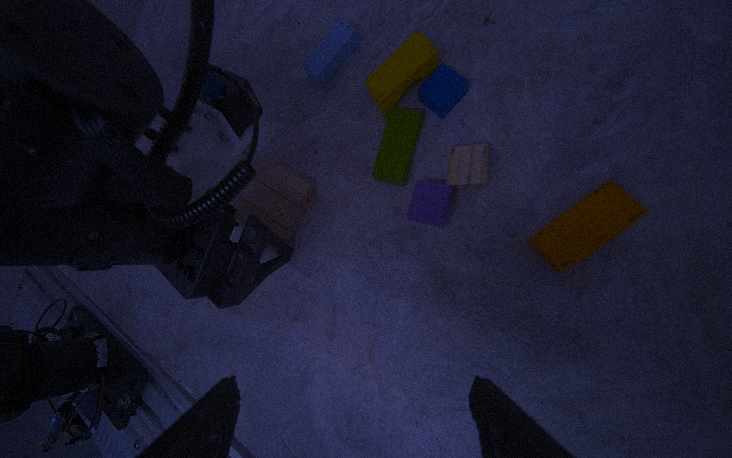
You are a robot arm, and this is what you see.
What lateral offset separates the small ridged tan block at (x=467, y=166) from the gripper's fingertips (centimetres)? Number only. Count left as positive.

-9.3

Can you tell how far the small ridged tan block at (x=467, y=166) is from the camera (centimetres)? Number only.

20.1

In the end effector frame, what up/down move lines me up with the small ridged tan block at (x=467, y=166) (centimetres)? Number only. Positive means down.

-5.0

